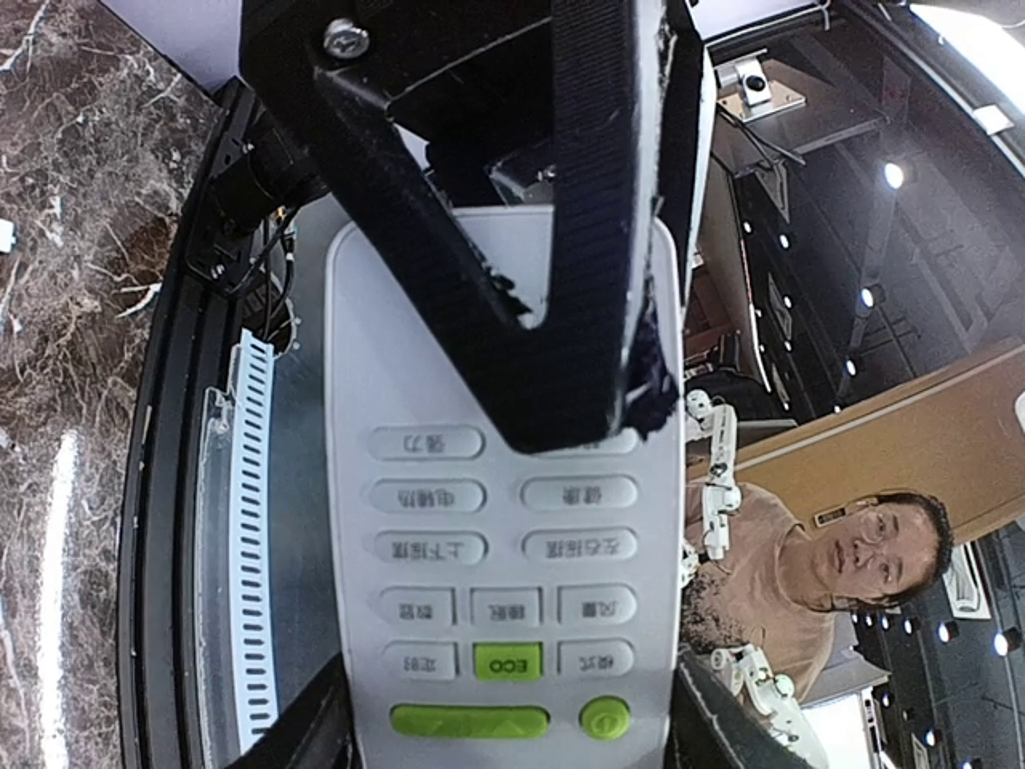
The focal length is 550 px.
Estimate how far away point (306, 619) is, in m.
0.392
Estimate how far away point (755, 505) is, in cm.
91.1
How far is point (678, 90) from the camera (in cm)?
9.5
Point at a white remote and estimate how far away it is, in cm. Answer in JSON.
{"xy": [506, 580], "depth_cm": 7.9}
